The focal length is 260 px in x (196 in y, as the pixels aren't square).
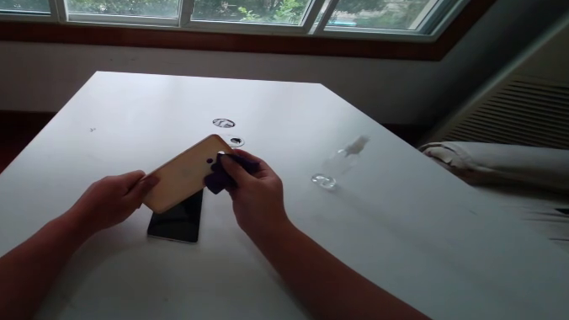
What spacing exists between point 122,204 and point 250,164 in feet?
0.644

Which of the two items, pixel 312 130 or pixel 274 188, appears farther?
pixel 312 130

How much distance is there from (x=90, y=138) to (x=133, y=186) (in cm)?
29.6

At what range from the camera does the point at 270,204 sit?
0.369 m

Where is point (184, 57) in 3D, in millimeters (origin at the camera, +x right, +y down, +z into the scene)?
(-564, -865, 1542)

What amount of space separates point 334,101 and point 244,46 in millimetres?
1031

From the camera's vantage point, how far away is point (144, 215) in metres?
0.371

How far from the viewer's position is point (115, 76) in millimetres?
824

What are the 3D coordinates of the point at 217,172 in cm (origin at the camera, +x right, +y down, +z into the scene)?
(-9.1, 2.8, 39.6)

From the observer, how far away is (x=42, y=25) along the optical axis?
0.998 m

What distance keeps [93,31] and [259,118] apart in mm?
1327

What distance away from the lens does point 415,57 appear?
235.2 cm

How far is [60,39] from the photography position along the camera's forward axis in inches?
42.96

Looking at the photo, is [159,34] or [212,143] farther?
[159,34]

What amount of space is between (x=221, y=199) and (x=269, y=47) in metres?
1.743

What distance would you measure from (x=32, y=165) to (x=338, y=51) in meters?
2.139

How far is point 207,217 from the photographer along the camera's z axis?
41.9cm

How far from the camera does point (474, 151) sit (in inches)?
64.69

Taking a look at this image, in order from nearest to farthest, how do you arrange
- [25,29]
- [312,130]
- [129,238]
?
[129,238] → [312,130] → [25,29]

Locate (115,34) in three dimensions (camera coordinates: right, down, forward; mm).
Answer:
(-898, -975, 1230)

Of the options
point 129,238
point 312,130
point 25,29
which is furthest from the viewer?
point 25,29

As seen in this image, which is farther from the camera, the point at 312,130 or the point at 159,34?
the point at 159,34

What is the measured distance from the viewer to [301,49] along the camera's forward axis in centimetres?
194.7
